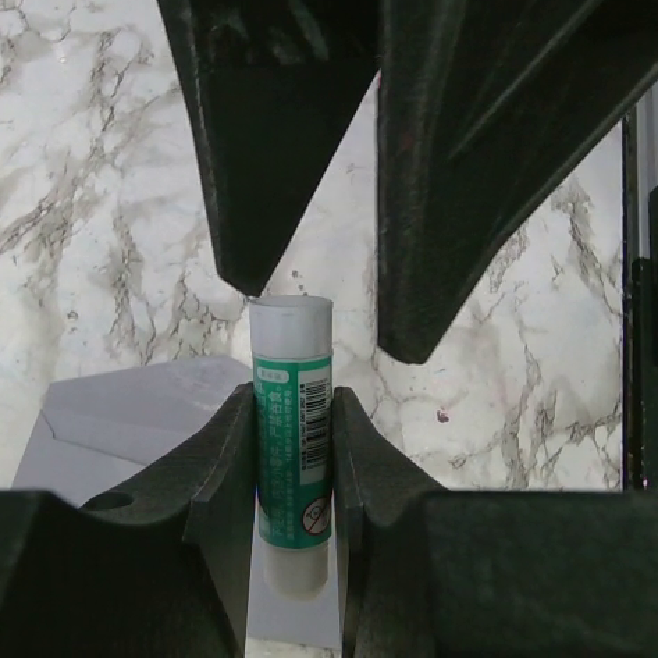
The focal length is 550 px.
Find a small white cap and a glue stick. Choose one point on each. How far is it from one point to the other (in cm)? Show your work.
Small white cap: pixel (297, 573), depth ≈ 13.7 cm
Glue stick: pixel (291, 324), depth ≈ 12.1 cm
Gap across the image ≈ 6.3 cm
Depth gap = 13.7 - 12.1 = 1.6 cm
Total distance = √(gap across the image² + depth gap²) = √(6.3² + 1.6²) = 6.5 cm
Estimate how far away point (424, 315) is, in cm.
9.7
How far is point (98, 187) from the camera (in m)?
0.442
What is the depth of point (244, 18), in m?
0.121
